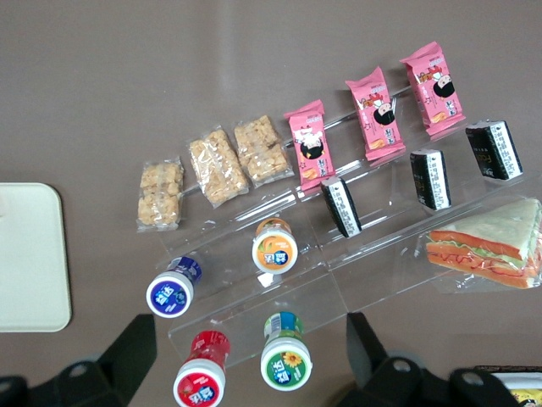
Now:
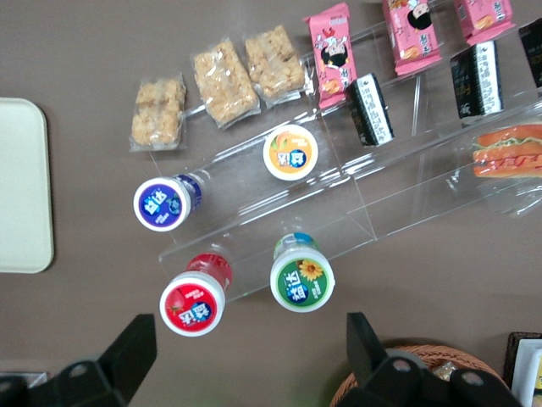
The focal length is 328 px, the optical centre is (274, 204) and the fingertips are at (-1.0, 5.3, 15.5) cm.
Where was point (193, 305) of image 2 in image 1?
[200, 389]
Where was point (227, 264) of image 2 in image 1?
[226, 339]
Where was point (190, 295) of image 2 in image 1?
[198, 381]
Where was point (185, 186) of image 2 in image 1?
[187, 275]
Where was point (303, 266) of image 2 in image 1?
[286, 356]
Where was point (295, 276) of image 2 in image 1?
[280, 364]
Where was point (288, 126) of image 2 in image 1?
[272, 230]
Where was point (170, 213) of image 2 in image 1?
[177, 303]
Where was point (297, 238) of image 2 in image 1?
[282, 323]
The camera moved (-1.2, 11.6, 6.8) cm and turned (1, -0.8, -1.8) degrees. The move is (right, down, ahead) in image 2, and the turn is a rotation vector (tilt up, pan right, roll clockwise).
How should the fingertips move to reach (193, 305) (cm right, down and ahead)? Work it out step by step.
In image 1: (200, 389)
Lens distortion: small
Without the rotation = (200, 389) rotated by (-1, 0.8, 1.8) degrees = (198, 394)
Disparity in y = 394 − 305 = 89 px
Pixels from centre = 394 − 204 = 190 px
Depth = (focal length × move down − pixels from centre × move ahead) ÷ disparity = (328 × 11.6 − 190 × 6.8) ÷ 89 = (3804.8 − 1292) ÷ 89 = 2512.8 ÷ 89 = 28.2 cm
Right of the camera = (x − centre x) × depth ÷ focal length = (193 − 274) × 28.2 ÷ 328 = -7.0 cm
Down from the camera = (y − centre y) × depth ÷ focal length = (305 − 204) × 28.2 ÷ 328 = 8.7 cm
From the fingertips = (right, down, depth) − fingertips = (-7.0, 8.7, 28.2) − (-1.0, 5.3, 15.5) = (-6.0, 3.4, 12.7) cm
Between the fingers? no
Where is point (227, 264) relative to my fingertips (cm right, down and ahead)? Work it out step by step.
In image 1: (226, 339)
Lens distortion: small
Without the rotation = (226, 339) rotated by (-1, 0.8, 1.8) degrees = (226, 344)
Disparity in y = 344 − 264 = 80 px
Pixels from centre = 344 − 204 = 140 px
Depth = (focal length × move down − pixels from centre × move ahead) ÷ disparity = (328 × 11.6 − 140 × 6.8) ÷ 80 = (3804.8 − 952) ÷ 80 = 2852.8 ÷ 80 = 35.7 cm
Right of the camera = (x − centre x) × depth ÷ focal length = (227 − 274) × 35.7 ÷ 328 = -5.1 cm
Down from the camera = (y − centre y) × depth ÷ focal length = (264 − 204) × 35.7 ÷ 328 = 6.5 cm
From the fingertips = (right, down, depth) − fingertips = (-5.1, 6.5, 35.7) − (-1.0, 5.3, 15.5) = (-4.1, 1.2, 20.2) cm
Between the fingers? no
